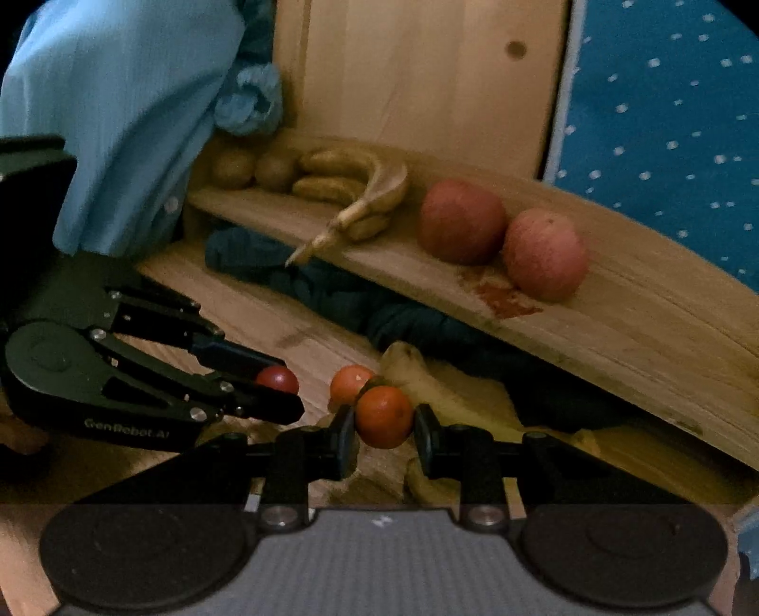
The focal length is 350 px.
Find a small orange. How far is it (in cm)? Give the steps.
Pixel: (383, 409)
Edge pixels: (384, 385), (384, 448)
Span in pixels = 448 - 385 = 63 px
Physical span ~ 2.6 cm
Distance from the camera = focal length * physical span / span in pixels = 350 * 2.6 / 63 = 14.4 cm
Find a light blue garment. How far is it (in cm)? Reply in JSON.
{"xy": [135, 82], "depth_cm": 23.4}
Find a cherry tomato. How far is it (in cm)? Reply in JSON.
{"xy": [275, 377], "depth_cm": 17.2}
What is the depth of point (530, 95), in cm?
22.1
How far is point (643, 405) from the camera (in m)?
0.172
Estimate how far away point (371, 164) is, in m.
0.279
